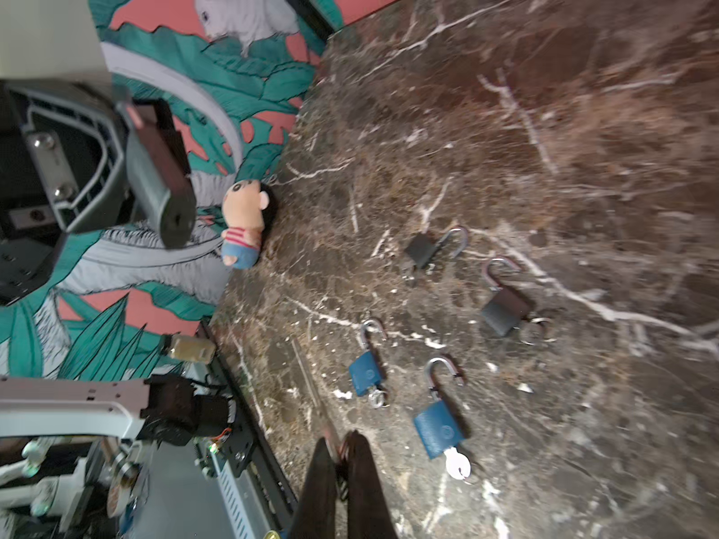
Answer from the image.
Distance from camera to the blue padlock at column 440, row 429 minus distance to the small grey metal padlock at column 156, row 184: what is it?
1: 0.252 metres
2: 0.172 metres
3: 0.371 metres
2
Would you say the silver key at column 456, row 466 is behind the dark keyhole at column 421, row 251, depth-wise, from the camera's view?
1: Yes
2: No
2
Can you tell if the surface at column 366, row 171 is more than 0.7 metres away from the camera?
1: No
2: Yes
1
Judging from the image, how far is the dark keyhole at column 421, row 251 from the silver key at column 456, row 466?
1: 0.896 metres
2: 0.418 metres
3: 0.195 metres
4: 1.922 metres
3
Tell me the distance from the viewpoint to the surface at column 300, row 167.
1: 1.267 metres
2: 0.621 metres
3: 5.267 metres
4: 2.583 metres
2
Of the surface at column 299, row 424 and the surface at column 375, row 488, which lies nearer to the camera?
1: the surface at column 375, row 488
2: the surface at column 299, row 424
1
